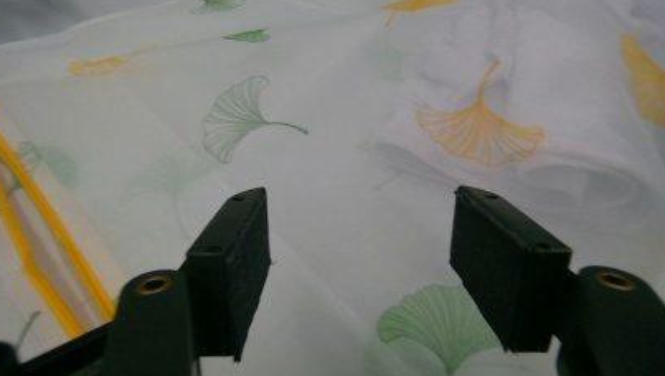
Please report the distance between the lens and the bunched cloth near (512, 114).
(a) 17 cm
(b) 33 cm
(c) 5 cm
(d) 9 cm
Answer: (a)
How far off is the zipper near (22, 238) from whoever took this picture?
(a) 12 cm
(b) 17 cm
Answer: (b)
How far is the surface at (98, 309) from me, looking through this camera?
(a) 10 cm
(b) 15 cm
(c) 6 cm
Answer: (b)
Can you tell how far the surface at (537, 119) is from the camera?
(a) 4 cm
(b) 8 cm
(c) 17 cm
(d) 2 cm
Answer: (c)
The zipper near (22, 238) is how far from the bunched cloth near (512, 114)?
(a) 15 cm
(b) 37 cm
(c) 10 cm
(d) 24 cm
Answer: (d)
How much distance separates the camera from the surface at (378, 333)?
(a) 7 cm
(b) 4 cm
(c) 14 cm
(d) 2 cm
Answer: (c)
